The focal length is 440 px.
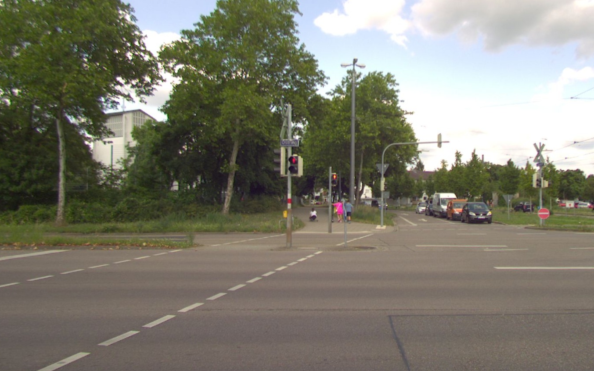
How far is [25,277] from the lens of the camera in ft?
29.0

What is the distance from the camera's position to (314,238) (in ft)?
61.1

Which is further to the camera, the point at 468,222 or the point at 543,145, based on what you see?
the point at 468,222

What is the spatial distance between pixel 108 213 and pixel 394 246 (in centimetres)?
2055

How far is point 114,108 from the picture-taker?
2892 centimetres

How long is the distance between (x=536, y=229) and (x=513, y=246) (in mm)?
11664

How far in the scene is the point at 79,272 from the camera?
30.6ft

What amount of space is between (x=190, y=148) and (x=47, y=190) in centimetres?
969

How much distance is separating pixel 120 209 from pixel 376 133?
805 inches

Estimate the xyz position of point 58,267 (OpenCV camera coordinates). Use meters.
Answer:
(-5.09, 1.73, 9.96)

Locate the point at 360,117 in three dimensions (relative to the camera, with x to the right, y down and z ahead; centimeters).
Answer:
(549, -565, 3694)

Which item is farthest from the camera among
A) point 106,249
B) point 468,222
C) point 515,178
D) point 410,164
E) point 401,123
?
point 410,164

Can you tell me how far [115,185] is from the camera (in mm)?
34133

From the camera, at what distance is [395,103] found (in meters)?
39.0

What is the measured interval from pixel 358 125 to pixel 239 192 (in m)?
11.7

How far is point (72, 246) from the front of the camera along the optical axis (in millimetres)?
13670

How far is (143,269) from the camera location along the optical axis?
956 centimetres

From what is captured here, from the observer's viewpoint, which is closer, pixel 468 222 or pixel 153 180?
pixel 468 222

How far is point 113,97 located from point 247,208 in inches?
558

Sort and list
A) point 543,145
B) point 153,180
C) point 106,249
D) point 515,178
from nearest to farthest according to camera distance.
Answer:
point 106,249, point 543,145, point 153,180, point 515,178

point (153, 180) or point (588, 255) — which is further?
point (153, 180)

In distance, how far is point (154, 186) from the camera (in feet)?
119

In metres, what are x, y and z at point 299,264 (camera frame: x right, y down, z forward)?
(0.07, 1.77, 10.07)
